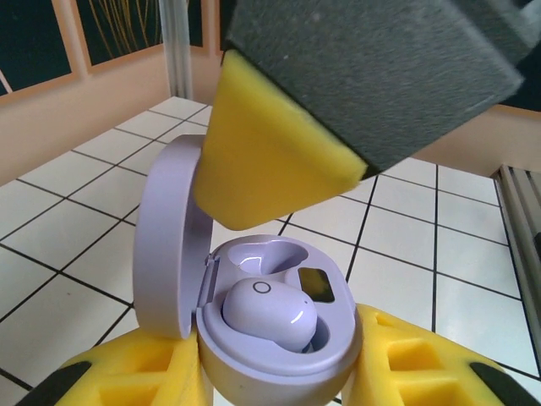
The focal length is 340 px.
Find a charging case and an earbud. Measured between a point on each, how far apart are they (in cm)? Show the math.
Charging case: at (177, 228), depth ≈ 6.0 cm
Earbud: at (267, 309), depth ≈ 6.6 cm
Offset across the image ≈ 2.3 cm
Depth offset = 6.6 - 6.0 = 0.6 cm
Total distance = sqrt(offset across the image^2 + depth offset^2) = sqrt(2.3^2 + 0.6^2) = 2.4 cm
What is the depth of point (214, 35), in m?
0.73
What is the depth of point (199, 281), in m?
0.08
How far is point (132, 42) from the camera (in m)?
0.66
